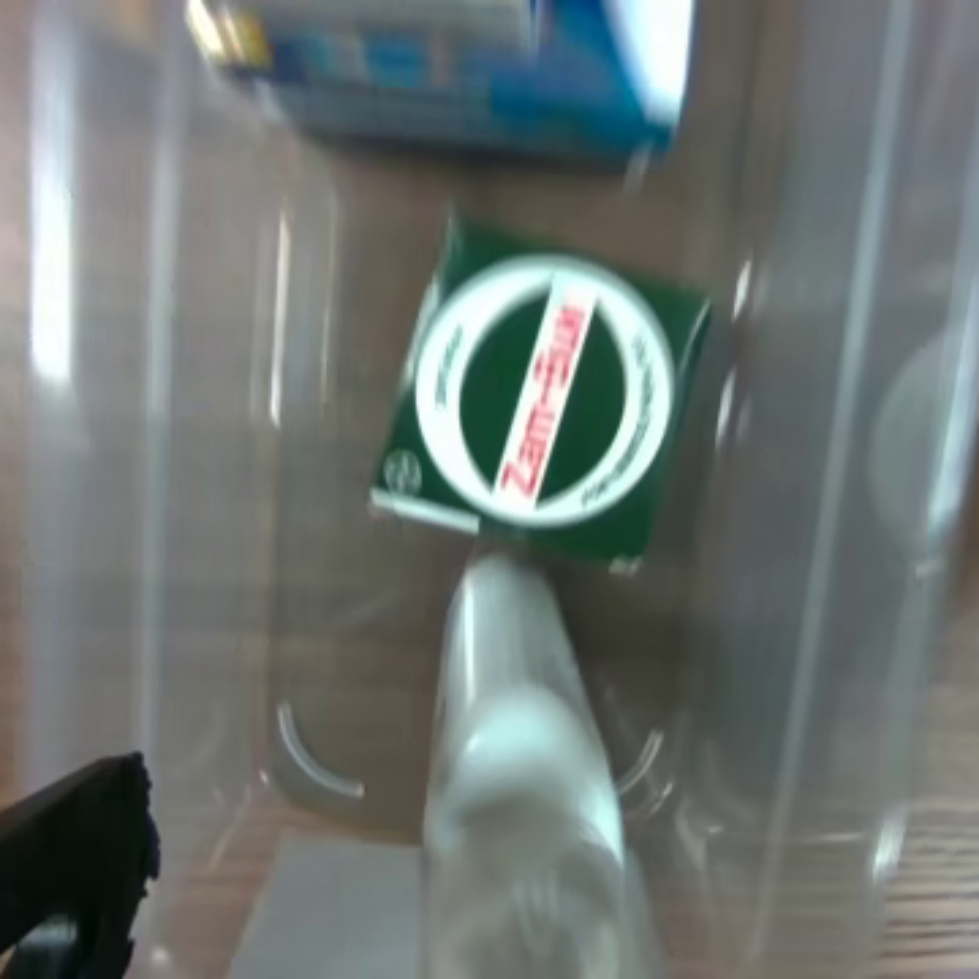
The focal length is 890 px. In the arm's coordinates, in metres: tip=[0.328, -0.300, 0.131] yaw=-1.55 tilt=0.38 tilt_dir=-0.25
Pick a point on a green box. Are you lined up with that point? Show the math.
Green box: at (528, 452)
Going straight down, the gripper lands at: (522, 579)
Error right in the image ~ 0.000 m
Error up in the image ~ 0.032 m
Image right, in the arm's axes = (cos(yaw), sin(yaw)) = (cos(-1.55), sin(-1.55)) = (0.021, -1.000)
Image up, in the arm's axes = (-sin(yaw), cos(yaw)) = (1.000, 0.021)
Move = error right * image right + error up * image up = 0.000 * (0.021, -1.000) + 0.032 * (1.000, 0.021) = (0.032, 0.001) m
Goal = tip + move = (0.328, -0.300) + (0.032, 0.001) = (0.360, -0.299) m
Length of the move = sqrt(0.032**2 + 0.001**2) = 0.032 m
Lined up (within 0.02 m)? 0.032 >= 0.02, so no
